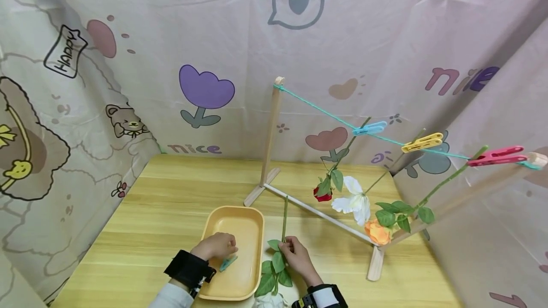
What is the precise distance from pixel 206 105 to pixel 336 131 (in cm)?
43.2

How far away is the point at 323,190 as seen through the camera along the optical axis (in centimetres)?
49.2

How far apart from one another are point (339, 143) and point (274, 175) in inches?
10.95

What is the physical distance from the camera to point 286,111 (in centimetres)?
58.6

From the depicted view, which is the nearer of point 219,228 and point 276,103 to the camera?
point 276,103

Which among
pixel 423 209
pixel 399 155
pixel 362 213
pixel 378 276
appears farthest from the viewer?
pixel 399 155

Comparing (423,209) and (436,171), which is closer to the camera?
(423,209)

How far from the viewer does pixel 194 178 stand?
0.737m

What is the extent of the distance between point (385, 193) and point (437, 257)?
0.248 meters

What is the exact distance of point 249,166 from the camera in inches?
32.22

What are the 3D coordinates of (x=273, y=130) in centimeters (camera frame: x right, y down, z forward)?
(0.6, -6.7, 49.1)

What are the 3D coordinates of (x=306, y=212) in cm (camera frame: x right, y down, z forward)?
(12.1, 22.2, 67.1)

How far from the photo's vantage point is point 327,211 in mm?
649

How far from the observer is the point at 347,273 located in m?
0.532

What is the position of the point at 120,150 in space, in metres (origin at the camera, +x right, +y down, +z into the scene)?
(-0.481, -0.015, 0.627)

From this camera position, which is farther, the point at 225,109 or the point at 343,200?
the point at 225,109

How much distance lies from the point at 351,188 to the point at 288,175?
35.3cm

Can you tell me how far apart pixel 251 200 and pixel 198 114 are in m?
0.354

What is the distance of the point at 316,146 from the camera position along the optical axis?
73.4 centimetres

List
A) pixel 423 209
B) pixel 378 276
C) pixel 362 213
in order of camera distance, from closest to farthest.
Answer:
pixel 423 209, pixel 362 213, pixel 378 276

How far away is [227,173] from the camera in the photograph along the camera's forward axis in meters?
0.773

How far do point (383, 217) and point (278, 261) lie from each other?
0.290m

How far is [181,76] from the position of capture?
501 mm
